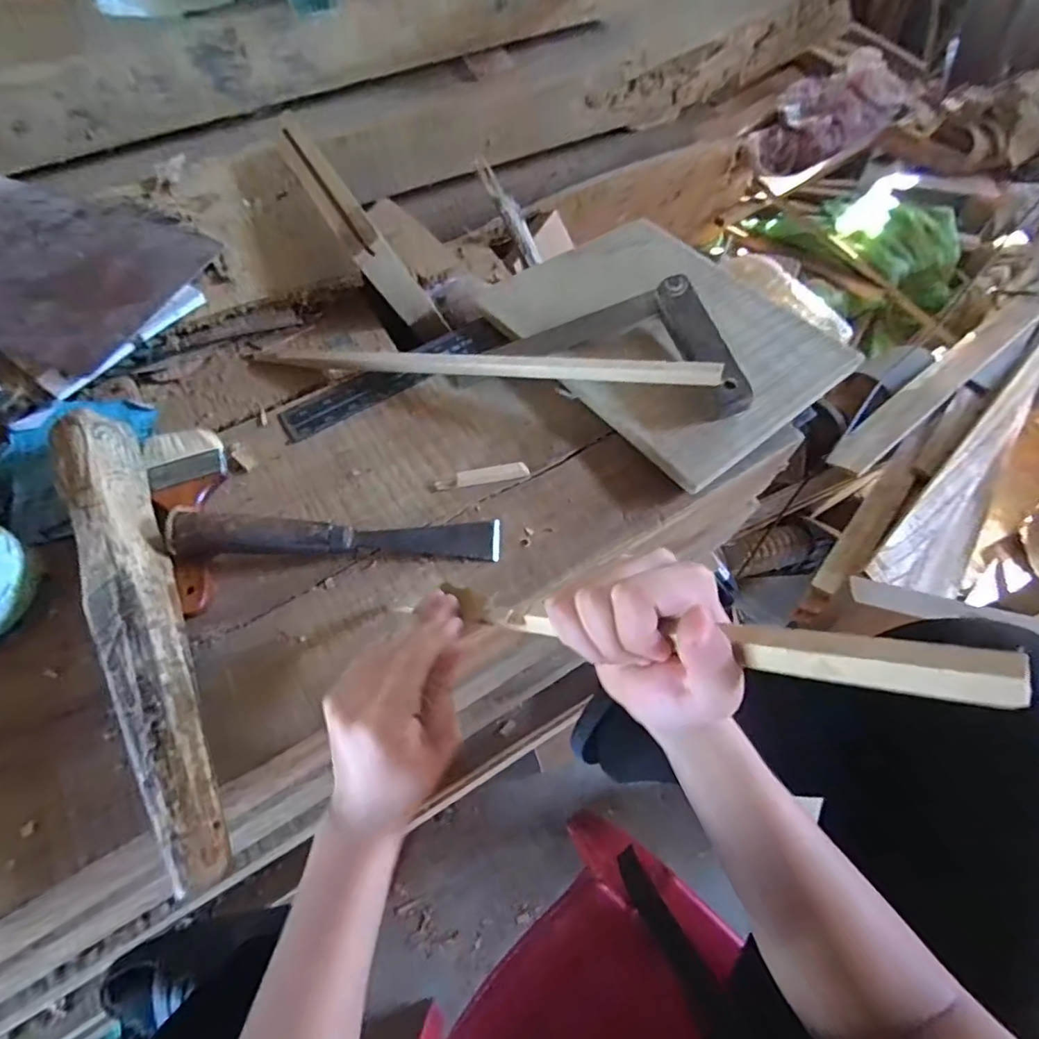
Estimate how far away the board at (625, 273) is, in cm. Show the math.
Edges: (480, 300), (860, 360)
Real size: about 38.4 cm
Size in the image = sqrt((860 - 480)^2 + (360 - 300)^2) = 385 px
Focal length: about 540 px
Distance = focal length * real size / size in the image = 540 * 38.4 / 385 = 53.9 cm
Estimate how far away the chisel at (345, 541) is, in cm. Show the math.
Edges: (163, 535), (500, 539)
Real size: about 26.9 cm
Size in the image = sqrt((500 - 163)^2 + (539 - 535)^2) = 337 px
Distance = focal length * real size / size in the image = 540 * 26.9 / 337 = 43.1 cm
